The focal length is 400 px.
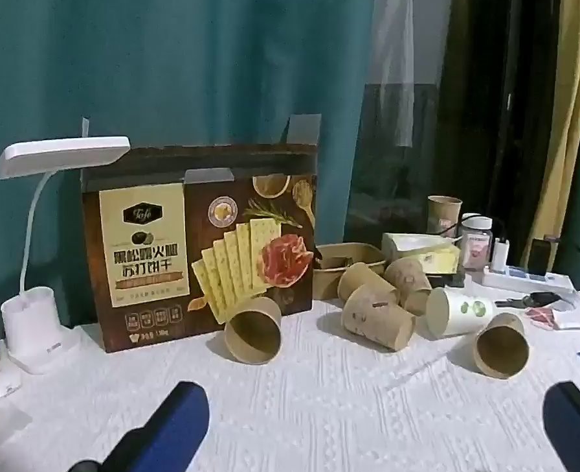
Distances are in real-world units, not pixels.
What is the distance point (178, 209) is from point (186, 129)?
16.1 centimetres

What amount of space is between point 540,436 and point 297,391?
0.280 m

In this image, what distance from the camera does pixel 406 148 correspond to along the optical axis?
56.92 inches

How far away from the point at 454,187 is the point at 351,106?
2.782ft

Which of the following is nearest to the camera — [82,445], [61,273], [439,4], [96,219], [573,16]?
[82,445]

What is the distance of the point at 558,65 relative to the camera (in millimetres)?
901

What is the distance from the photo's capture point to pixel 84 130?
0.505 meters

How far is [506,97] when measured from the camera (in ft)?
3.643

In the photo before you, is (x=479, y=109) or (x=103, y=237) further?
(x=479, y=109)

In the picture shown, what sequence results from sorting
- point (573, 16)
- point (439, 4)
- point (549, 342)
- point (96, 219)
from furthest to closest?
point (439, 4) → point (573, 16) → point (549, 342) → point (96, 219)

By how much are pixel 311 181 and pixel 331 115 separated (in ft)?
0.466

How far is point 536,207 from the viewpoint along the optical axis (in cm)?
101.7

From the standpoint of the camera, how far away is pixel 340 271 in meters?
0.646

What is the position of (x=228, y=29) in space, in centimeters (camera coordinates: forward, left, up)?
(57.9, 11.2, 33.0)

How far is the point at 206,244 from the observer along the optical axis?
0.524 metres

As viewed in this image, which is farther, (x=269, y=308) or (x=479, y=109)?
(x=479, y=109)

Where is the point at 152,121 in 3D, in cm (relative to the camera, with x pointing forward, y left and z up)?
(55.4, 21.0, 16.9)

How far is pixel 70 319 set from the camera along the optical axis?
586 millimetres

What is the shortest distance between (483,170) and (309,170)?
91.4 centimetres

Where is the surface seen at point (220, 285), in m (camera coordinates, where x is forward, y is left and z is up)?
(0.548, 0.098, -0.067)

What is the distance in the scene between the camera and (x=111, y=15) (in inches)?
18.21

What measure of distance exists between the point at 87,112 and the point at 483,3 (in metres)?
1.312

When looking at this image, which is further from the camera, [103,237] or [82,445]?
[103,237]
